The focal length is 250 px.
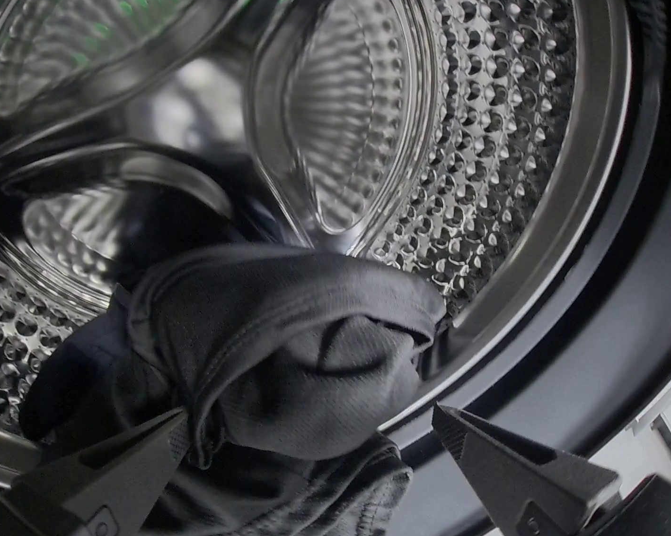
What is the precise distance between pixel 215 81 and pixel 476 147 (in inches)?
9.99

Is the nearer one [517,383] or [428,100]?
[517,383]

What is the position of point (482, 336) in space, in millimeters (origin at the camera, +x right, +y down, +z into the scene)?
(84, 37, 125)

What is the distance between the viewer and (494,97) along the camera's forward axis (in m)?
0.190

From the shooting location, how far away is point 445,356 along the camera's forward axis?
13.7 cm

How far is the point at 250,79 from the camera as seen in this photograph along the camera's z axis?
0.534ft

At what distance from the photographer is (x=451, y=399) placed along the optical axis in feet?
0.396

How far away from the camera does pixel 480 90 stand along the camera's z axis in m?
0.199

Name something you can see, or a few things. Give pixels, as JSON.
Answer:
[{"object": "black door seal", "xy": [664, 255]}]

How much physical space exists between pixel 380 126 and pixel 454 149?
0.090 meters

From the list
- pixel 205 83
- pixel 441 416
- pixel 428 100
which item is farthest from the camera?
pixel 428 100

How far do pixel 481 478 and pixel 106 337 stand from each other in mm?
248

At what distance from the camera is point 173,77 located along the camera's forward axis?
0.446 feet

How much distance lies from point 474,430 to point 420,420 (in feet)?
0.225

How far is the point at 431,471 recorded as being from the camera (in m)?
0.102

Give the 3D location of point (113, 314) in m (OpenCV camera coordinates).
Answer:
(-0.182, 0.036, 0.151)

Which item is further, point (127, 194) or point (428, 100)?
point (428, 100)

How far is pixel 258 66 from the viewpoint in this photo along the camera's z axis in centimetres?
16.0
